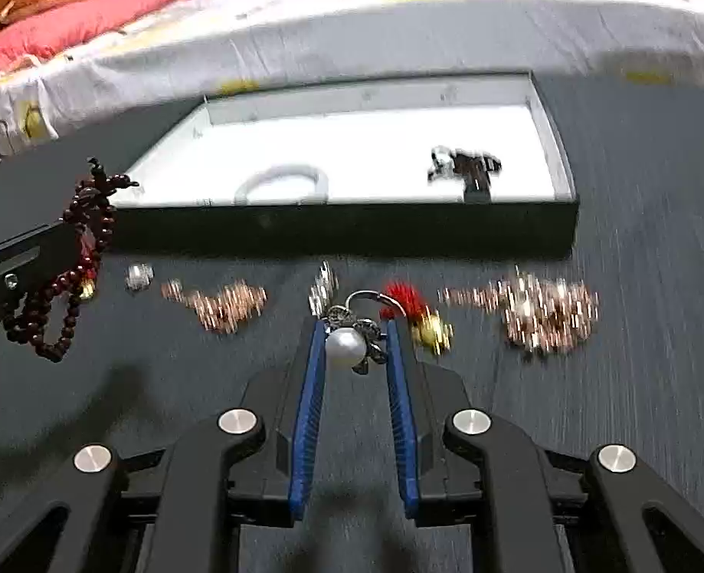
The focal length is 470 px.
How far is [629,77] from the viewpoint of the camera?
48.1 centimetres

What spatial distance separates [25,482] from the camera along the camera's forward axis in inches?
6.90

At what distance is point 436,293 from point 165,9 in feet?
5.17

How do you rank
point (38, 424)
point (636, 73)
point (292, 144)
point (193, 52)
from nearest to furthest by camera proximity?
point (38, 424)
point (292, 144)
point (636, 73)
point (193, 52)

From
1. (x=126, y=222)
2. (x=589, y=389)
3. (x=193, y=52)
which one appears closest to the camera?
(x=589, y=389)

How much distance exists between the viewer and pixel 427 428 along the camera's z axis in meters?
0.08

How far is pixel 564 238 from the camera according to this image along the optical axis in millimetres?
233

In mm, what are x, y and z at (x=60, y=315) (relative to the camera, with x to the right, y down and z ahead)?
(-190, 26, 268)

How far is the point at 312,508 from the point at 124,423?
101 millimetres

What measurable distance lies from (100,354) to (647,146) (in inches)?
16.49

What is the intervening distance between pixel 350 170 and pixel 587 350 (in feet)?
0.71

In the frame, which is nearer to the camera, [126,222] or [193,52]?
[126,222]

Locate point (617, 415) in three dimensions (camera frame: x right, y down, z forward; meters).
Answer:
(0.106, 0.056, 0.165)

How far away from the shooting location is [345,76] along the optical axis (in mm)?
593

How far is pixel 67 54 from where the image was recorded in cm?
94.2

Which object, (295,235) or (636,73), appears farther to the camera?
(636,73)

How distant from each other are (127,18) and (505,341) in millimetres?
1547

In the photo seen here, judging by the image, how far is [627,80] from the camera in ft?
1.58

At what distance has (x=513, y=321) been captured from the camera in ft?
0.66

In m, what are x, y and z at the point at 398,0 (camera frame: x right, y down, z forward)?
(0.062, -0.371, 0.535)

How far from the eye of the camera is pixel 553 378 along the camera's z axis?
0.611ft

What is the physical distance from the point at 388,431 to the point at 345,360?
0.07 meters

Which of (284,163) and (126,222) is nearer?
(126,222)
